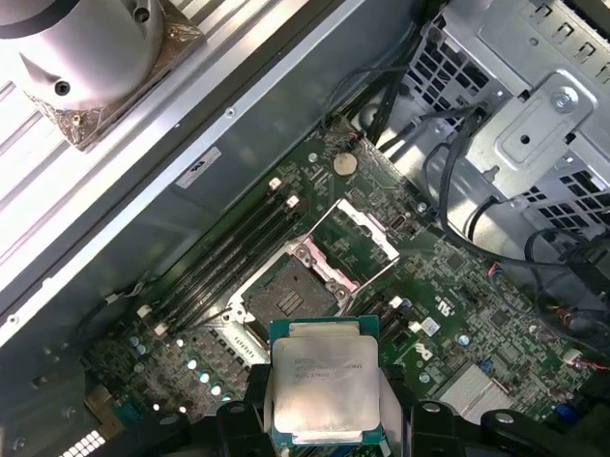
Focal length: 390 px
Please tell me the depth of the motherboard at (451, 316) as seen from the camera. Measure in m. Format: JSON
Answer:
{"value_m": 0.315}
Depth-wise, how much farther is the spot at pixel (55, 98) than the spot at pixel (104, 199) in m? Format: JSON
Answer:
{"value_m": 0.149}
The spot at pixel (418, 85) is further than the spot at pixel (399, 427) by how much in m? Format: JSON
Answer:
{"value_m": 0.209}
I want to know how far the spot at pixel (214, 52) is from the camera. Measure in m. Format: JSON
Answer:
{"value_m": 0.358}
Distance from the spot at pixel (418, 85) to the spot at pixel (104, 199) in m? Format: JSON
Answer:
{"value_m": 0.265}
Need depth of the spot at pixel (541, 47) from the camera. Measure in m. Format: JSON
Answer:
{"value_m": 0.248}
